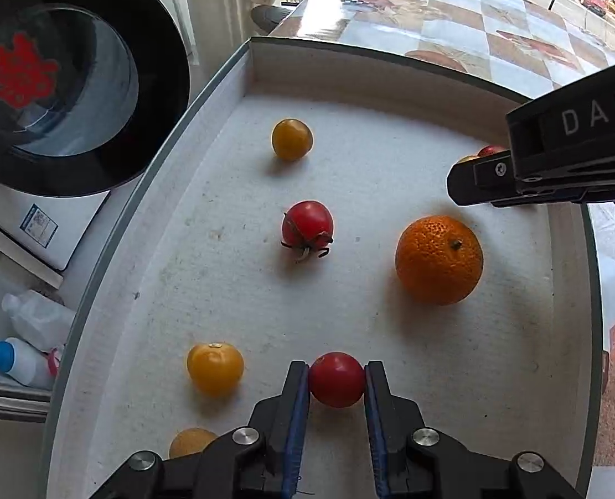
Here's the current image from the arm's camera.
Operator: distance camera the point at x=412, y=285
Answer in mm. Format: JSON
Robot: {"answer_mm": 127}
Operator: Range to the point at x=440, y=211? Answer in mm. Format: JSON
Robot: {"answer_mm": 164}
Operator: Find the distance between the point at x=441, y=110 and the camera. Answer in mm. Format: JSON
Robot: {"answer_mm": 198}
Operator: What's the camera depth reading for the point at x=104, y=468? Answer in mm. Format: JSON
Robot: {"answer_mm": 112}
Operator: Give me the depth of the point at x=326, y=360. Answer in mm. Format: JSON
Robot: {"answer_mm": 114}
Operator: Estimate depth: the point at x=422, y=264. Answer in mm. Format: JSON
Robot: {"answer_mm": 121}
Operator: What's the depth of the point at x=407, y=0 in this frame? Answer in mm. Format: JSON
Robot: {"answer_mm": 301}
